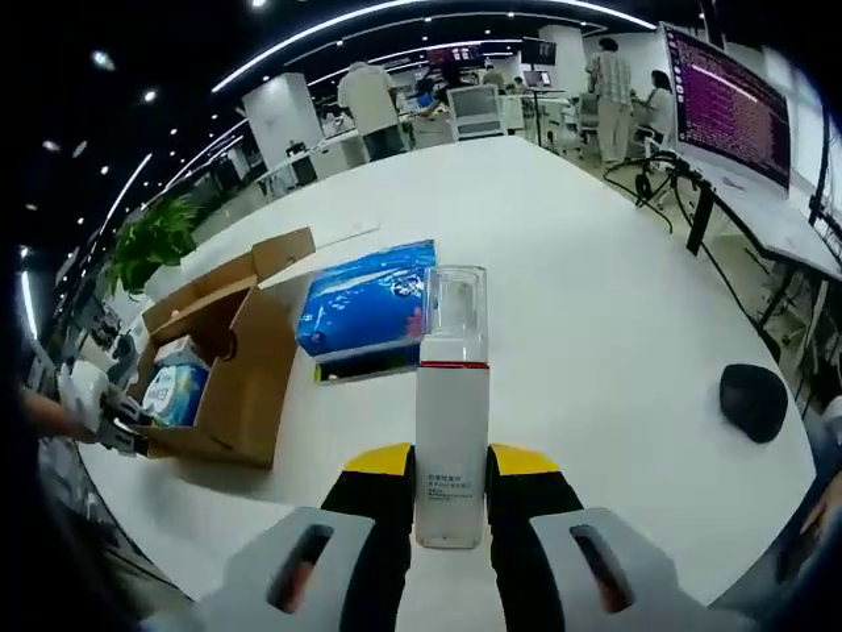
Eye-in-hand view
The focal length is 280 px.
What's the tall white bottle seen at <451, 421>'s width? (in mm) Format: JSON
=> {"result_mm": 27}
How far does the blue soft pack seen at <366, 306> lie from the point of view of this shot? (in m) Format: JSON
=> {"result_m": 0.217}
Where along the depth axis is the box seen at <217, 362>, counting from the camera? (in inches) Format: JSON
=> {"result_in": 6.4}
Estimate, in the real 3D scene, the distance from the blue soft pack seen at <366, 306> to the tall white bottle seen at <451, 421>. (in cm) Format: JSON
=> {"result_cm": 14.4}
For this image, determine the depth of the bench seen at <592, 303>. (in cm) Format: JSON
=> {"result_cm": 24.5}
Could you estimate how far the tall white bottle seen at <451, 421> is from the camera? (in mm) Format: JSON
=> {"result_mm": 98}
